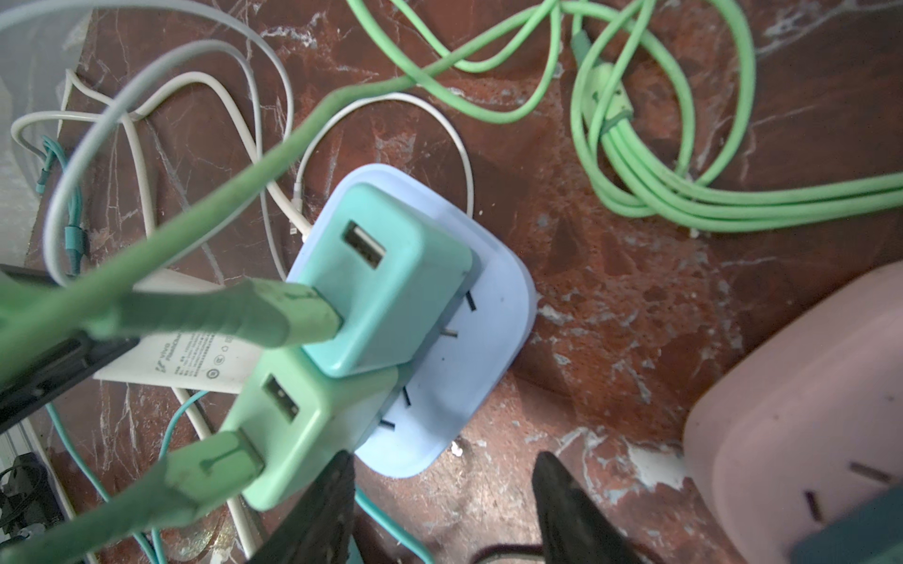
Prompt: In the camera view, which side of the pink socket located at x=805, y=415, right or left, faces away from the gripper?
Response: right

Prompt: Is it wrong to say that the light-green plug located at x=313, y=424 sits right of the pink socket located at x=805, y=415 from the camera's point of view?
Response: yes

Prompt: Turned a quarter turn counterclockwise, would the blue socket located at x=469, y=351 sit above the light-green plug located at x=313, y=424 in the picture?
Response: yes

